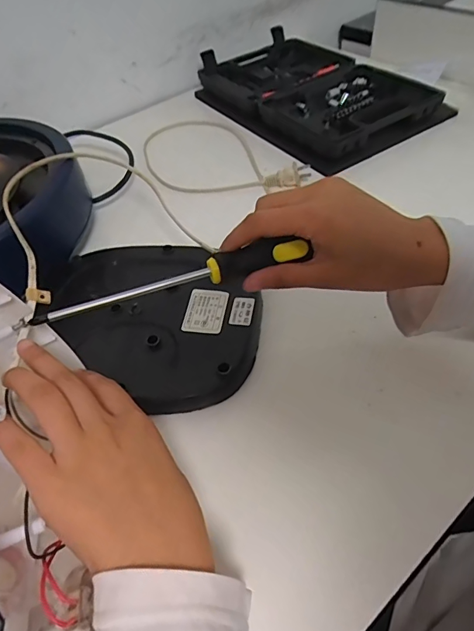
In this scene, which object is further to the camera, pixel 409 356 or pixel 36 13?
pixel 36 13

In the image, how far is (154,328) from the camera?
1.248ft

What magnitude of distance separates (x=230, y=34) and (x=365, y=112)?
37.3cm

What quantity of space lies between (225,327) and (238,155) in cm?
31.8

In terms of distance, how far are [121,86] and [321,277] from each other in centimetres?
58.9

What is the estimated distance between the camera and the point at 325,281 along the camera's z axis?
0.286 meters

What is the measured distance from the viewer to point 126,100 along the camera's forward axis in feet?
2.325

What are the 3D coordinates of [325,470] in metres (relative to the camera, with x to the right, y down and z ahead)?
(0.083, 0.145, 0.403)

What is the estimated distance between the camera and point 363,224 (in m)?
0.270

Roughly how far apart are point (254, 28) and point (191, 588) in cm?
85.0

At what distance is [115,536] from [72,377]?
0.093 metres

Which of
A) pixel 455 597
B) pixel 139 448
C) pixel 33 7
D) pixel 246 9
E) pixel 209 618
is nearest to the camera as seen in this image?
pixel 209 618

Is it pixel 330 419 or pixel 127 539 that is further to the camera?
pixel 330 419

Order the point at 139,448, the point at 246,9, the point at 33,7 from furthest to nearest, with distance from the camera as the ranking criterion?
the point at 246,9
the point at 33,7
the point at 139,448

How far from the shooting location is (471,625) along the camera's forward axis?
0.341m

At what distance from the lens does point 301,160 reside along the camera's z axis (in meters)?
0.569

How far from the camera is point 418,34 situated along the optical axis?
0.742 m

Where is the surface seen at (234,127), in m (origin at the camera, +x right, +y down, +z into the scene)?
(-0.004, -0.287, 0.651)

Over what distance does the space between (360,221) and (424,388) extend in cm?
18.8

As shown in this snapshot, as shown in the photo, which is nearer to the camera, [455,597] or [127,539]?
[127,539]

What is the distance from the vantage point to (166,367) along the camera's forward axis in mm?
357

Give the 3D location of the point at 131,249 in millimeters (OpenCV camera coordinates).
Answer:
(-112, -71, 454)

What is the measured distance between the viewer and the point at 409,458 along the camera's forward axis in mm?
393
